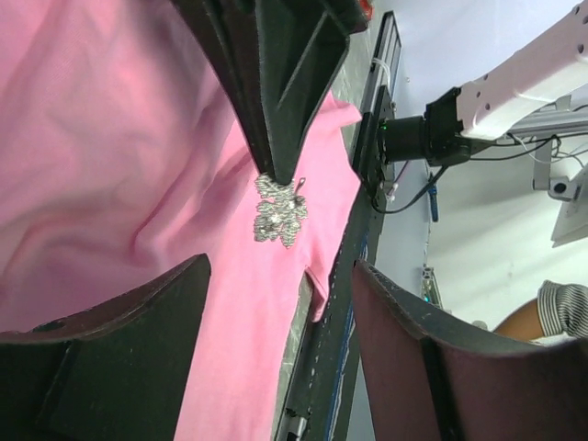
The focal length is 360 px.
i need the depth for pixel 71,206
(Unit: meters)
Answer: 0.142 meters
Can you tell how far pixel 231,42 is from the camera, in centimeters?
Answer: 14.3 centimeters
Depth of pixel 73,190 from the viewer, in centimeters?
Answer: 14.3 centimeters
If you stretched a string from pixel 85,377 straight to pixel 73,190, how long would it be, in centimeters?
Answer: 10.3 centimeters
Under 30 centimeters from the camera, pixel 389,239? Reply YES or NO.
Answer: NO
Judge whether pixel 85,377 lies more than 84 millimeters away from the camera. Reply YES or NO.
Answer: NO
